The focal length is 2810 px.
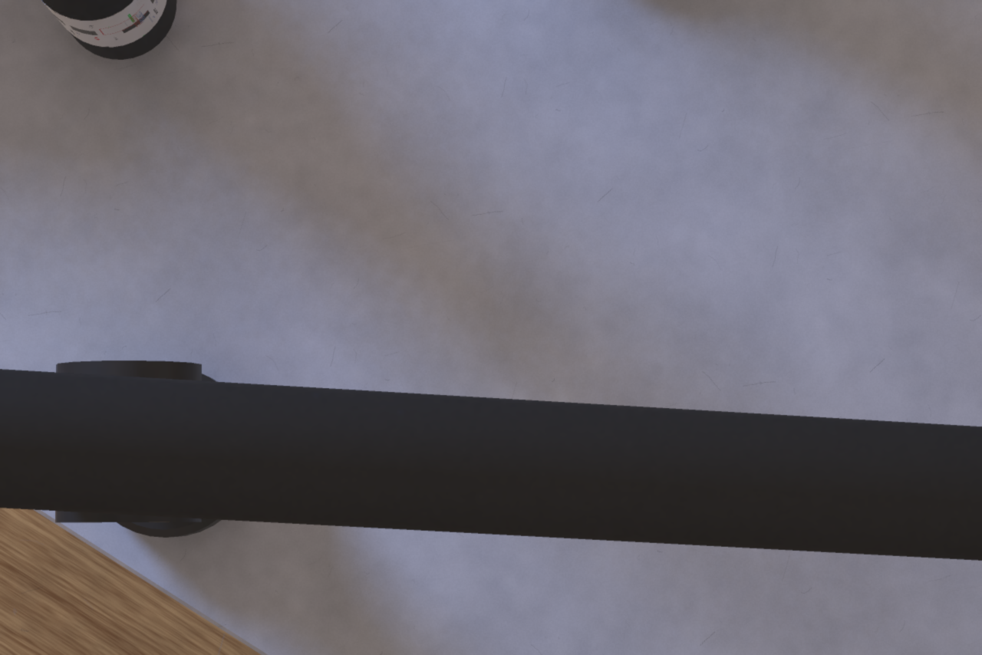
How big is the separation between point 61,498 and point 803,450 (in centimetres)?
27.6

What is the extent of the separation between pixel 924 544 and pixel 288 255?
50.0 centimetres

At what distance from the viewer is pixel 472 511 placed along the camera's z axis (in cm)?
104.4

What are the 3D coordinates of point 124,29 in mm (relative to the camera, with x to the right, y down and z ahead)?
(-182, -148, 1401)

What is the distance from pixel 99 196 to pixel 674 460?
51.9 cm

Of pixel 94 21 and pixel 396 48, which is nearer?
pixel 94 21

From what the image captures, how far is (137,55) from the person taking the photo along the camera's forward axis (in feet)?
4.83

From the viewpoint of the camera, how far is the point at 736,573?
145.7cm

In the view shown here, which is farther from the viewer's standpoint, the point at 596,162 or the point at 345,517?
the point at 596,162

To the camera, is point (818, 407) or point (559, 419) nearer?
point (559, 419)

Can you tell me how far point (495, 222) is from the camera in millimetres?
1470

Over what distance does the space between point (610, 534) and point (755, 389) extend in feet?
1.38

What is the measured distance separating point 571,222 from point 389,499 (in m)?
0.46

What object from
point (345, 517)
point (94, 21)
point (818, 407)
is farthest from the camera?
point (818, 407)

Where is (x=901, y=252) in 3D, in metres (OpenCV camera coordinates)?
(0.214, -0.039, 1.468)

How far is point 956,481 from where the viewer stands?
1.06 meters

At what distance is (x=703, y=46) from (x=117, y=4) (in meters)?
0.32

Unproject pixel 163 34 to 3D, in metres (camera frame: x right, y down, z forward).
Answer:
(-0.171, -0.153, 1.469)

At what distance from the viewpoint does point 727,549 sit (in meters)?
1.46

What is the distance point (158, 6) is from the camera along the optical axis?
1420 millimetres

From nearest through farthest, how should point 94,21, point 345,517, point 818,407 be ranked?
point 345,517 → point 94,21 → point 818,407

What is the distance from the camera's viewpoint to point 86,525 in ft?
4.79

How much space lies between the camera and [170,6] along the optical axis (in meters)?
1.46
